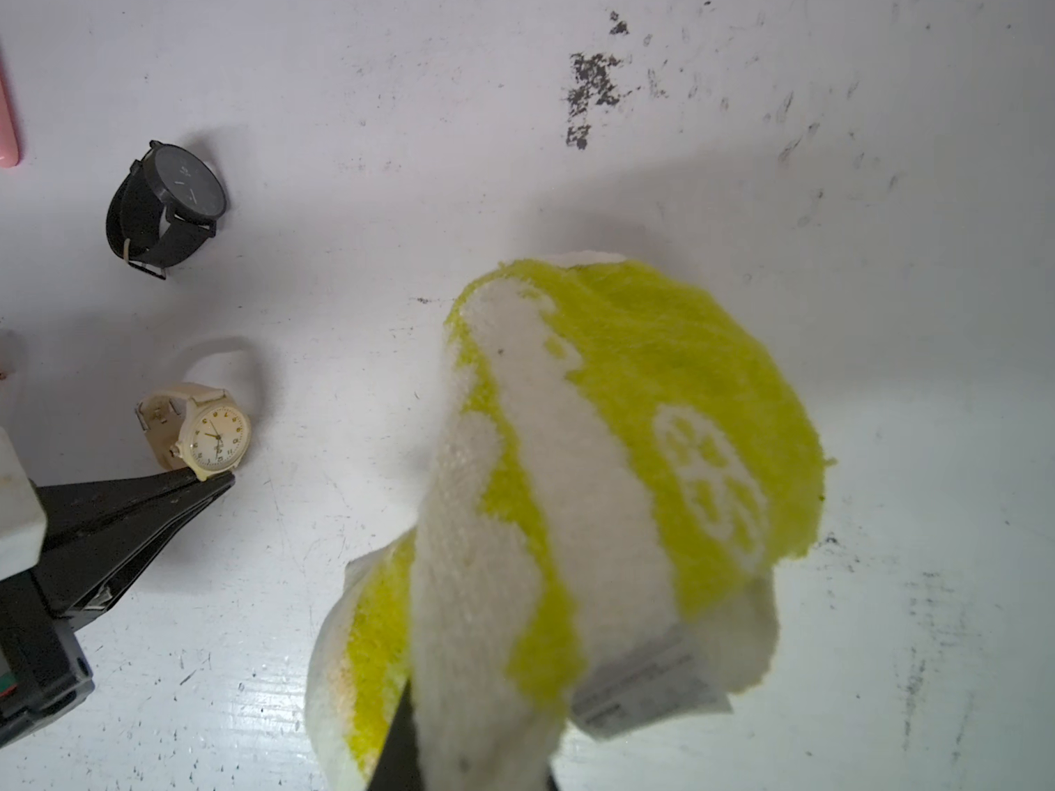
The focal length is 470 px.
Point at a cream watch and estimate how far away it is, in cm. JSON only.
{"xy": [194, 421], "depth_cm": 21.7}
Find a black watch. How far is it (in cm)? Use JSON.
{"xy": [170, 182], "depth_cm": 23.6}
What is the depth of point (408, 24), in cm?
25.8
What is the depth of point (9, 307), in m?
0.29
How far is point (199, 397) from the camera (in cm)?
22.2
